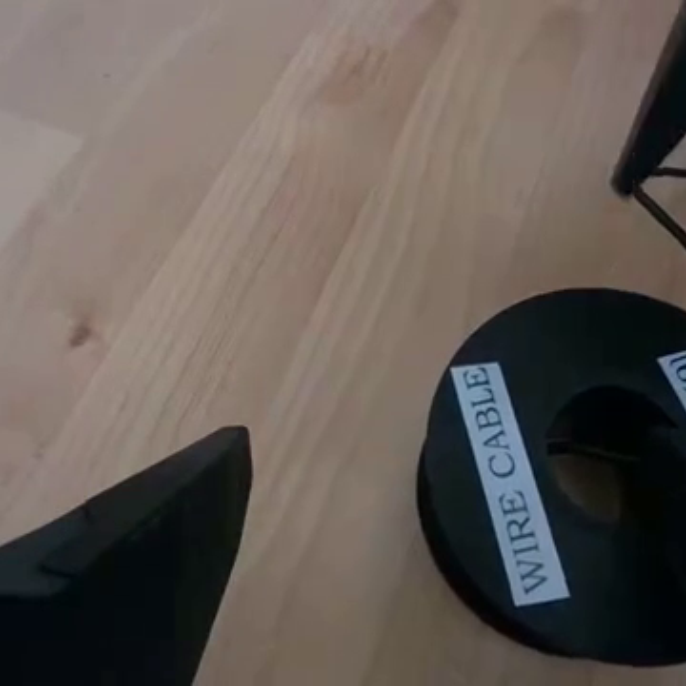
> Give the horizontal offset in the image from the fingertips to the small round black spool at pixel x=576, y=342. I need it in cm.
It comes to 2.6 cm right.
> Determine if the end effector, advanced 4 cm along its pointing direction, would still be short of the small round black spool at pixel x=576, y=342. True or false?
false
